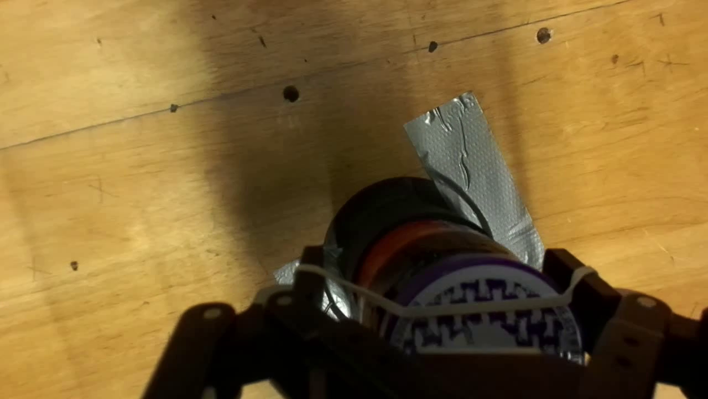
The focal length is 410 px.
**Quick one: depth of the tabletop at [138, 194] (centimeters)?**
24.5 centimeters

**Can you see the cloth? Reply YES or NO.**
NO

